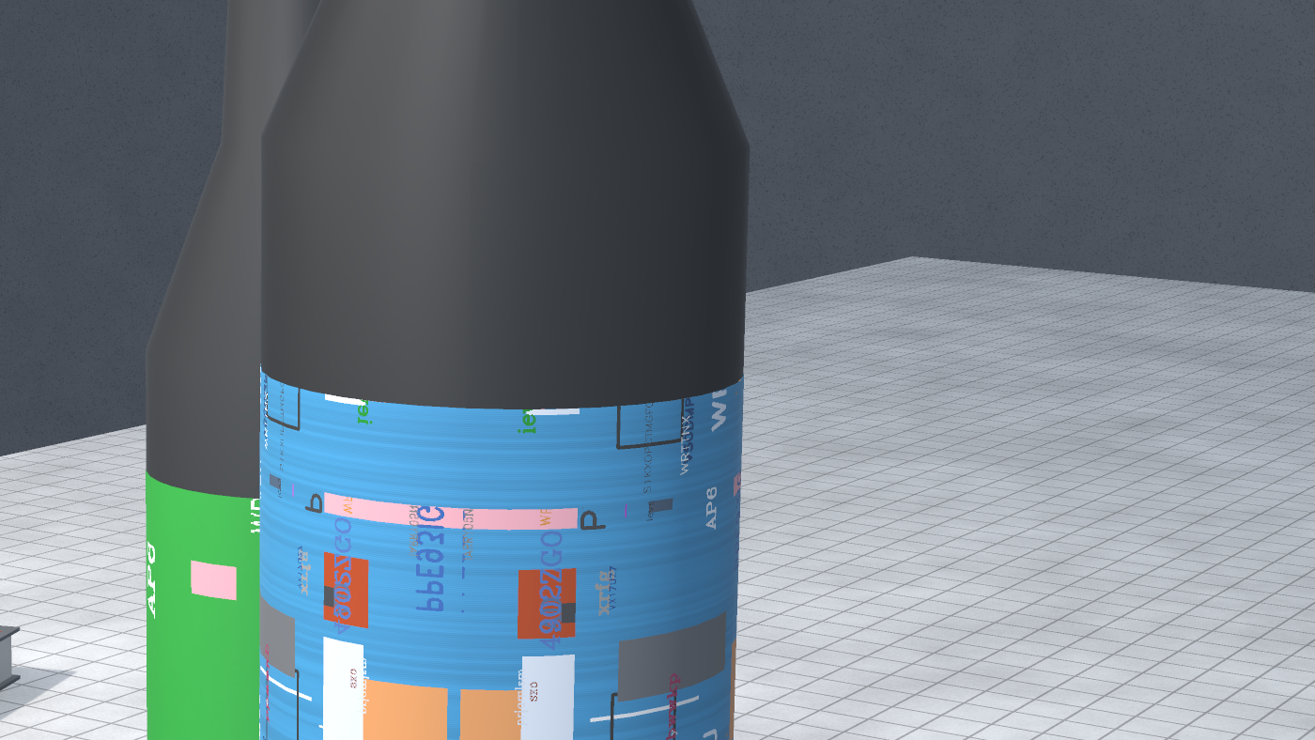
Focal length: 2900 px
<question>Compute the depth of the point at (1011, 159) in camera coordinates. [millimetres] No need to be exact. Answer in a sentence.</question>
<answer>The camera sees the point at (1011, 159) at a depth of 3787mm.</answer>
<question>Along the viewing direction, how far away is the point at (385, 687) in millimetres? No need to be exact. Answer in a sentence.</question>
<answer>The depth of the point at (385, 687) is 430mm.</answer>
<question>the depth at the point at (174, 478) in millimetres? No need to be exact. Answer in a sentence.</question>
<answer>The point at (174, 478) appears at a camera distance of 532mm.</answer>
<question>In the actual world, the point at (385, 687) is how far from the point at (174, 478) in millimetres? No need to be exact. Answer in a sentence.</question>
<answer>The estimated distance from the point at (174, 478) to the point at (385, 687) is 115mm.</answer>
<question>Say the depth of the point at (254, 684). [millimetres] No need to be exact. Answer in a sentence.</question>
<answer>The camera is separated from the point at (254, 684) by 529mm.</answer>
